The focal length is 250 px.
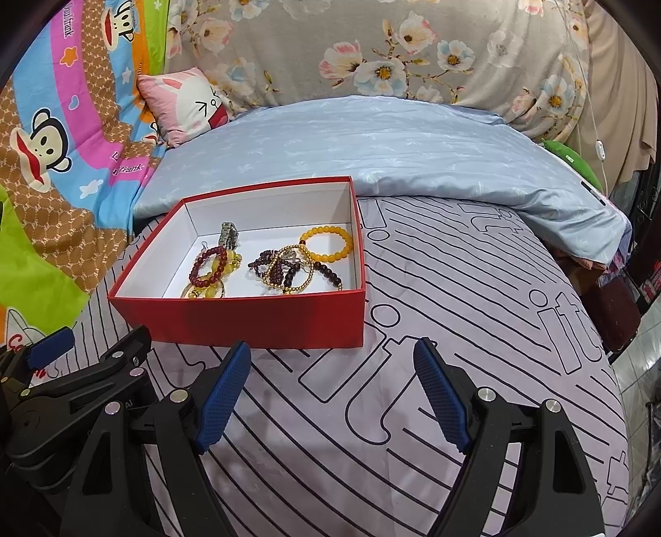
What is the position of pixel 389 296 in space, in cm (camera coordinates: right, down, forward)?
(5.3, 1.7, 23.3)

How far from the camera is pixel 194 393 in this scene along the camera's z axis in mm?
75

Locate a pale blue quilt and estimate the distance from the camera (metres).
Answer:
(392,140), 0.497 metres

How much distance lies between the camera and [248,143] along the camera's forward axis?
55.1 cm

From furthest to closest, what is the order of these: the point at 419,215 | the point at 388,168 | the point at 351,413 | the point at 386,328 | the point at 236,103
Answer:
1. the point at 236,103
2. the point at 388,168
3. the point at 419,215
4. the point at 386,328
5. the point at 351,413

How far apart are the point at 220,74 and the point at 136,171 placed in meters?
0.708

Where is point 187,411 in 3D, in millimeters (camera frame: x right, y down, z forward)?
(-47, 44, 66)

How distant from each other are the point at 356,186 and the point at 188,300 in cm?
28.1

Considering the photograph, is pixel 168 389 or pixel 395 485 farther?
pixel 168 389

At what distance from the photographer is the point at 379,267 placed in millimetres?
262

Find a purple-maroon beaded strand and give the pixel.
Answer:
(277, 276)

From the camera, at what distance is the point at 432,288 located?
0.235m

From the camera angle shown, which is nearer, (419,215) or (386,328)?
(386,328)

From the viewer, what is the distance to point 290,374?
18.6 centimetres

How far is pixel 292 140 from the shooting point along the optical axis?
52.3cm

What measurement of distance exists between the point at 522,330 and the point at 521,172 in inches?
16.80

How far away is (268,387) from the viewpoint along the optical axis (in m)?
0.179

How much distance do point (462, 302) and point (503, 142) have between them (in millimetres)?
736

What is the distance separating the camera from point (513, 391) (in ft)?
0.495

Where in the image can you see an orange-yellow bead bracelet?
(327, 244)
